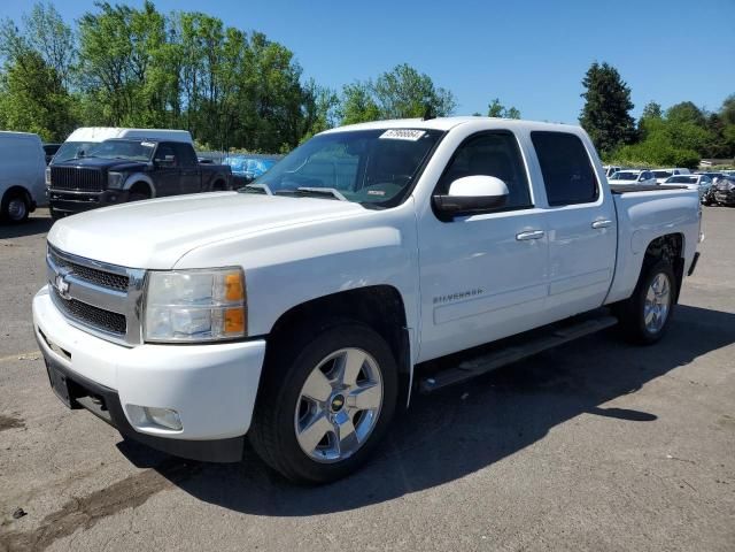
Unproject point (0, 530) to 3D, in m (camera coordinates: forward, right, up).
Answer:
(2.73, -1.62, -1.13)

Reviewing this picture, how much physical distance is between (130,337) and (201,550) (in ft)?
3.15

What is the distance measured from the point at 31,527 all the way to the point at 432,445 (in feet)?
6.81

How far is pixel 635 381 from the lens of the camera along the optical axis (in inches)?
190

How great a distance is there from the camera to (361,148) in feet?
13.4

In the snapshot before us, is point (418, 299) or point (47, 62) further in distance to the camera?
point (47, 62)

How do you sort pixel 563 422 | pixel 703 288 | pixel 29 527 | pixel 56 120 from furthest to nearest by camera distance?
pixel 56 120 → pixel 703 288 → pixel 563 422 → pixel 29 527

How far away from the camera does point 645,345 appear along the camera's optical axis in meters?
5.71

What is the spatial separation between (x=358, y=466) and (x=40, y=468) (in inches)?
66.3

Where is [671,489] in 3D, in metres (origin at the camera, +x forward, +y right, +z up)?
(3.19, 1.57, -1.10)

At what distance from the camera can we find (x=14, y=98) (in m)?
43.3

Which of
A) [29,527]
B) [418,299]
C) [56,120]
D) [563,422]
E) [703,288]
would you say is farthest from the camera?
[56,120]

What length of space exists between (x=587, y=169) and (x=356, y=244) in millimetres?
2584

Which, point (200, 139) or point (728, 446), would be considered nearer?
point (728, 446)

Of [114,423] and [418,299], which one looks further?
[418,299]

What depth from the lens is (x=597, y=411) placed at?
164 inches

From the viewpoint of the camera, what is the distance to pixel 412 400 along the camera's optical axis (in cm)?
432

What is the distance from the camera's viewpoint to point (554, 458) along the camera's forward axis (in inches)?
138

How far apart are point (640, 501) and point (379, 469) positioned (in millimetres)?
1317

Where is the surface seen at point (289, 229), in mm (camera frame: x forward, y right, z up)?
(2885, -363, 218)

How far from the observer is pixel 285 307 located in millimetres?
2777

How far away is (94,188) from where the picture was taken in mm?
12953

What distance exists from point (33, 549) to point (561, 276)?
135 inches
